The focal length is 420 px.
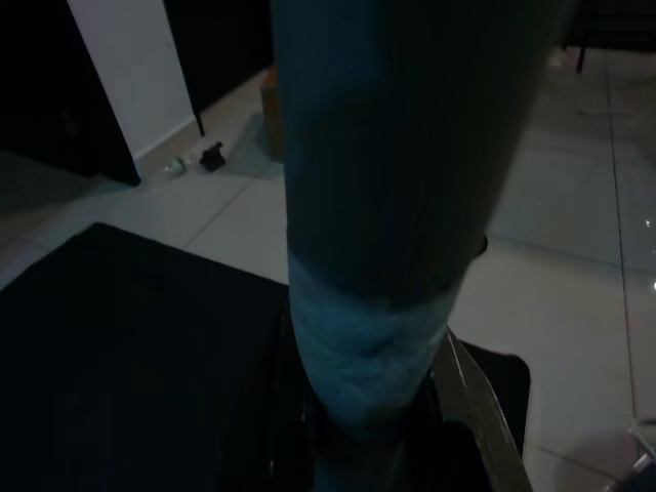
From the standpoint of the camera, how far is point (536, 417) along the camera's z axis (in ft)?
2.263

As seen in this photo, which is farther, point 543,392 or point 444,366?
point 543,392

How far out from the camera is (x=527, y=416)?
0.692 metres

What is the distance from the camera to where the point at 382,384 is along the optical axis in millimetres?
62

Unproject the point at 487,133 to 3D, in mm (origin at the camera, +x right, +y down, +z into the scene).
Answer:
(19, -13, 50)

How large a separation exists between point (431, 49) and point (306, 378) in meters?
0.050

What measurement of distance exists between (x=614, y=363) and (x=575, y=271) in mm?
212

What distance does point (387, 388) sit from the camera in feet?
0.207

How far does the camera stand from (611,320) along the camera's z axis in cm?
81.8

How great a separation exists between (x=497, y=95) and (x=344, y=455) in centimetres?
6.1

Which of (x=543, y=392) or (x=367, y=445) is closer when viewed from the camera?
(x=367, y=445)

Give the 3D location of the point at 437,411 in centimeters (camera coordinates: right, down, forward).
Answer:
(1.6, 2.6, 6.5)

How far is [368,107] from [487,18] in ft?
0.049

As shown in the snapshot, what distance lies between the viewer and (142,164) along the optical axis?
1303 millimetres

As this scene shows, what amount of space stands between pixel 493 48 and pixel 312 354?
1.82 inches

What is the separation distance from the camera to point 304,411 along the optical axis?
0.202 feet

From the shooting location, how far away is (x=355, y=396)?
63 millimetres

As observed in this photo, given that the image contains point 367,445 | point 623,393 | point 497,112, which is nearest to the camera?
point 497,112

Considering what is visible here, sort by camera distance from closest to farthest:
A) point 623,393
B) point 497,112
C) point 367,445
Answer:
point 497,112 < point 367,445 < point 623,393

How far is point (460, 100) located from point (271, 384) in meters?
0.048

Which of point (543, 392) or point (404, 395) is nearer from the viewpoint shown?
point (404, 395)

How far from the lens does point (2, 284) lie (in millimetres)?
986

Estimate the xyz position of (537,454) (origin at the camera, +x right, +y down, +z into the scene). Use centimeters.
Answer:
(32.1, 32.7, 64.8)
